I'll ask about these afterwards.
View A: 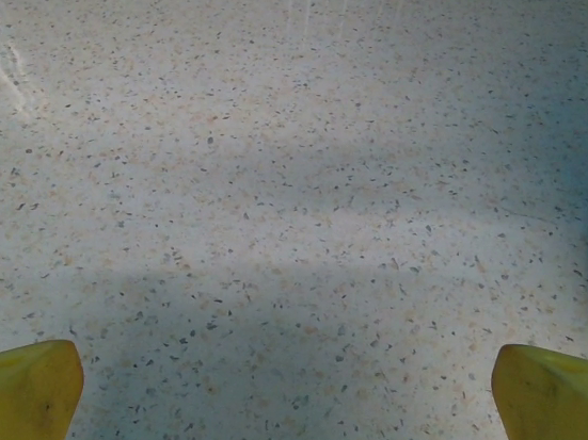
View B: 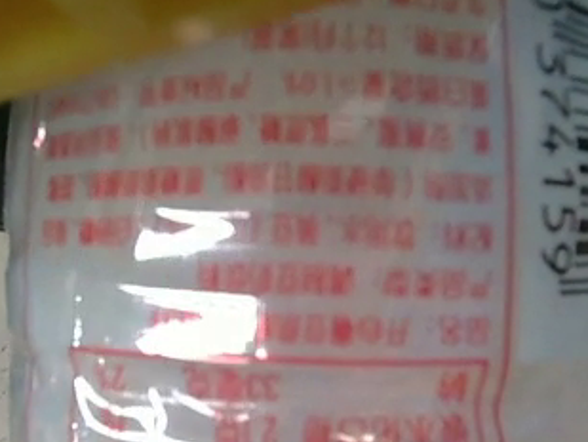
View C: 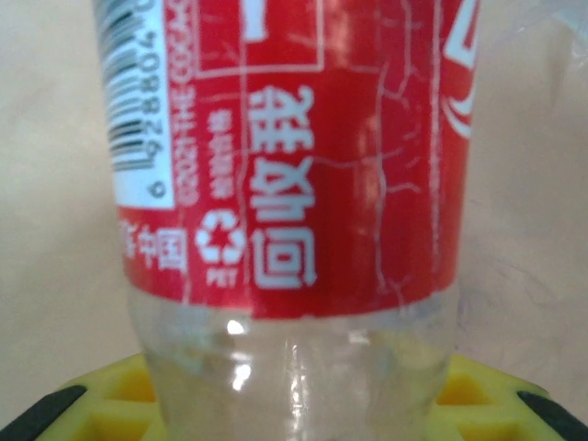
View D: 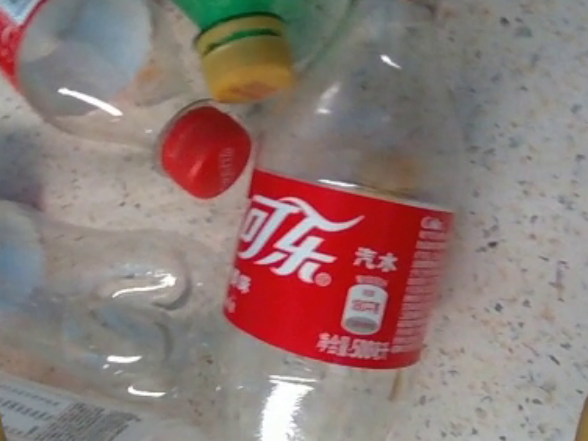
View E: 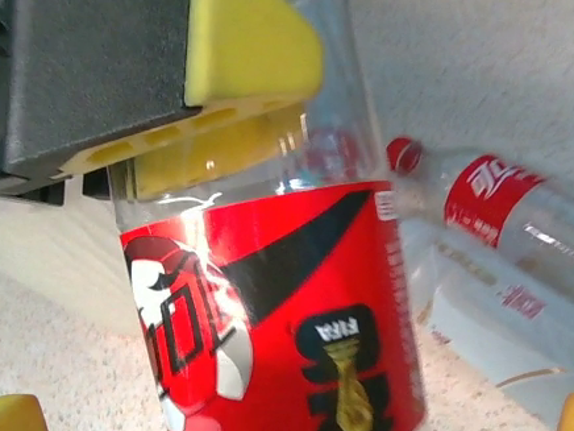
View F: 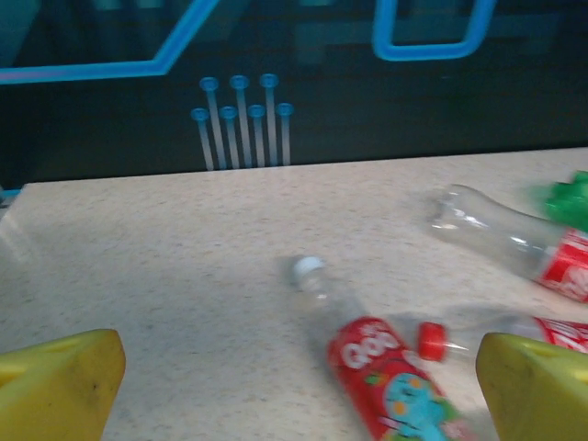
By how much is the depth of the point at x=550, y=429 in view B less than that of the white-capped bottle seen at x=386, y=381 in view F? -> 18.4 cm.
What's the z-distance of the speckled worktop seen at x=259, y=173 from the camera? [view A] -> 22.0 cm.
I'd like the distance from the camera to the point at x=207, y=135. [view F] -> 48.3 cm.
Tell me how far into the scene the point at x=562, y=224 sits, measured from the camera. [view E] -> 30.4 cm.
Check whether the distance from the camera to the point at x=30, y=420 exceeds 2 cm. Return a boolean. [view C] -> True
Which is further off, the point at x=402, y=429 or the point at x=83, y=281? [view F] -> The point at x=83, y=281.
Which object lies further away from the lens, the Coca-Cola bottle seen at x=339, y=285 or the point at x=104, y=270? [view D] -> The point at x=104, y=270.
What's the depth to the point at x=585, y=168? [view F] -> 50.6 cm.
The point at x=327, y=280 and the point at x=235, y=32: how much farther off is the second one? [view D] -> 3.2 cm.
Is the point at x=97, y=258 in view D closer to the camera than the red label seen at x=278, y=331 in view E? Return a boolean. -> False
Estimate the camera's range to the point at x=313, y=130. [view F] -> 49.4 cm.
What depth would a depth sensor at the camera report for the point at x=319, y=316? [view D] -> 16.2 cm.
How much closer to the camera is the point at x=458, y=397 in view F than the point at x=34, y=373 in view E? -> 19.8 cm.
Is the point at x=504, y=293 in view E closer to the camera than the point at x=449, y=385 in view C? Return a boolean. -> False
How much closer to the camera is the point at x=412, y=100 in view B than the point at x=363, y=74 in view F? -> 39.4 cm.
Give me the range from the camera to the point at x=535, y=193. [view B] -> 5.6 cm.
